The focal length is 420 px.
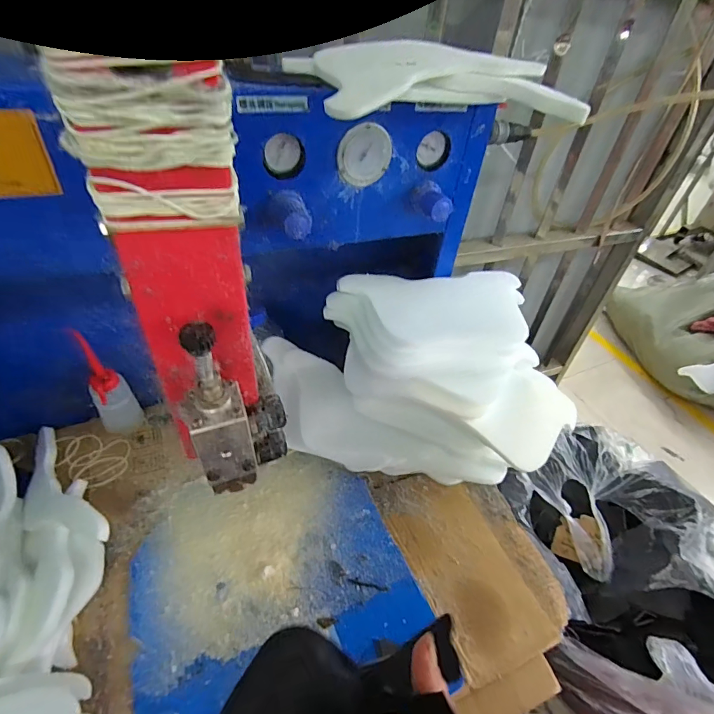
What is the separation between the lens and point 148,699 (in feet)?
1.305

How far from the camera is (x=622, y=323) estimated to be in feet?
6.189

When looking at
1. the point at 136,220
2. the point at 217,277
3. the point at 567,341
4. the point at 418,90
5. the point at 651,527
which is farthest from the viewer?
the point at 567,341

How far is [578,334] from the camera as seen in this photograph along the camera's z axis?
3.492 feet

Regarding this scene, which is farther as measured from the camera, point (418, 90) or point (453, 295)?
point (453, 295)

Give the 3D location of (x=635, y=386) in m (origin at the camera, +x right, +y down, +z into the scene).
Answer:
(1.089, 0.115, 1.647)

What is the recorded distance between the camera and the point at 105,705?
1.284 ft

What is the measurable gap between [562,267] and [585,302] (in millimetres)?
157

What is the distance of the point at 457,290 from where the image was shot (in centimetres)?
54.0

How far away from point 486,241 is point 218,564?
25.58 inches

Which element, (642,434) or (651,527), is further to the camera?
(642,434)

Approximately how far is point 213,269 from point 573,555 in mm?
814

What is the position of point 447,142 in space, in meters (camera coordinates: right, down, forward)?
(0.097, -0.230, 0.452)

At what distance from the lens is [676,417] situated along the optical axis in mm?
1590

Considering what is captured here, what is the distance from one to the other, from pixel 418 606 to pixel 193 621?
244 millimetres

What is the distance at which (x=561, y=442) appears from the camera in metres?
0.800

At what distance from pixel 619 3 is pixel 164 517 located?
89.0 cm

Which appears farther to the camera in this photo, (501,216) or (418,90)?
(501,216)

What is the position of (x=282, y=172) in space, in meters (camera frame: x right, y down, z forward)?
(-0.072, -0.180, 0.410)

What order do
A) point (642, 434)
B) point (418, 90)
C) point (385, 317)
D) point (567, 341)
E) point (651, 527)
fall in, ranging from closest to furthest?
1. point (418, 90)
2. point (385, 317)
3. point (651, 527)
4. point (567, 341)
5. point (642, 434)

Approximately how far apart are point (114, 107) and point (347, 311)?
0.383 metres

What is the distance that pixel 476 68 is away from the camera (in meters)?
0.384

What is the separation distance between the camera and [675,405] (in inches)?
63.65
